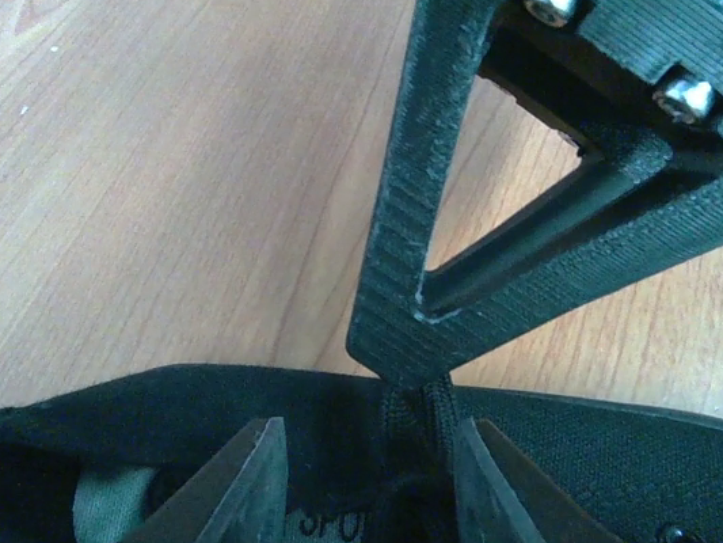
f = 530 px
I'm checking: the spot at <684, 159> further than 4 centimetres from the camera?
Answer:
yes
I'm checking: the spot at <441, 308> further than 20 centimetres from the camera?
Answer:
no
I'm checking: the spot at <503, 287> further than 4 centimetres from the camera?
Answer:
yes
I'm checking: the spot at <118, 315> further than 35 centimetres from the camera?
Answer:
no
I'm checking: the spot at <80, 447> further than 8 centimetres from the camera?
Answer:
yes
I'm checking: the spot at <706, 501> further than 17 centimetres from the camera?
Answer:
no
